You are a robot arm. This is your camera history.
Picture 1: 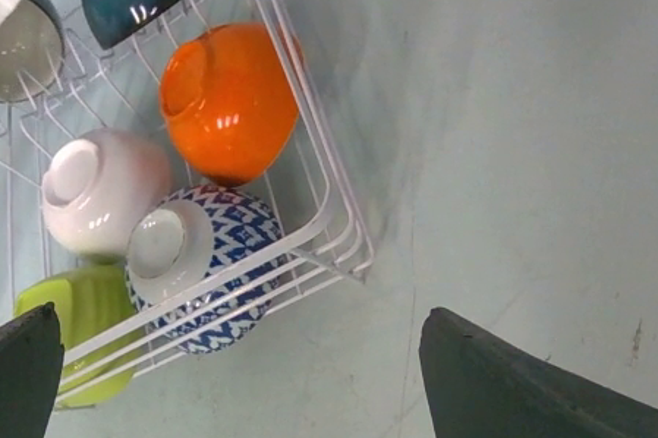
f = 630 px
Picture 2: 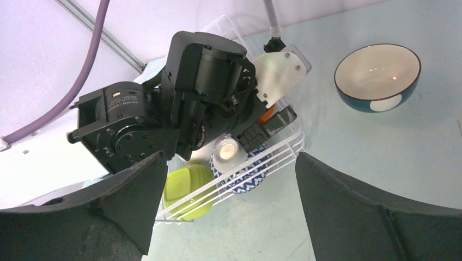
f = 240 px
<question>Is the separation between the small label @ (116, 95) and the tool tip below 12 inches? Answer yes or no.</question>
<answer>Yes</answer>
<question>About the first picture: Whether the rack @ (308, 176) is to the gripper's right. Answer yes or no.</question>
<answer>Yes</answer>
